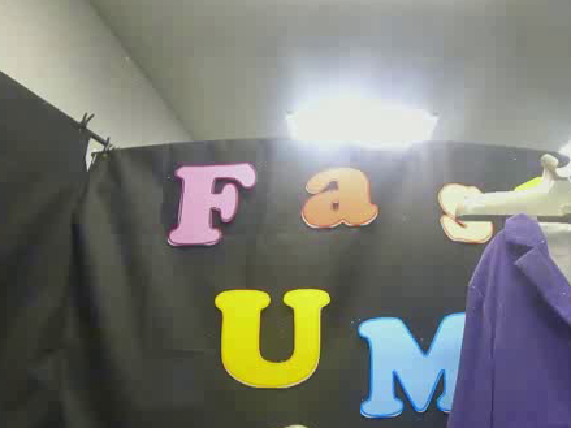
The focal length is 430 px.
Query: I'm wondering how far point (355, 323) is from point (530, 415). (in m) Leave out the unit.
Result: 0.680
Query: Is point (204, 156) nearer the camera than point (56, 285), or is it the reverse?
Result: point (56, 285)
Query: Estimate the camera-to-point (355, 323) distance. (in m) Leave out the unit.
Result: 1.109
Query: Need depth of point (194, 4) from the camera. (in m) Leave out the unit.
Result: 2.001
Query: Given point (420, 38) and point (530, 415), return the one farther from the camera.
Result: point (420, 38)
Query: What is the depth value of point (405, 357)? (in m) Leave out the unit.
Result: 1.042
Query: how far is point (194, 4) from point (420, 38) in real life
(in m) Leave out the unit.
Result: 1.336
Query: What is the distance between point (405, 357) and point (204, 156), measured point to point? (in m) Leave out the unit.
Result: 0.945
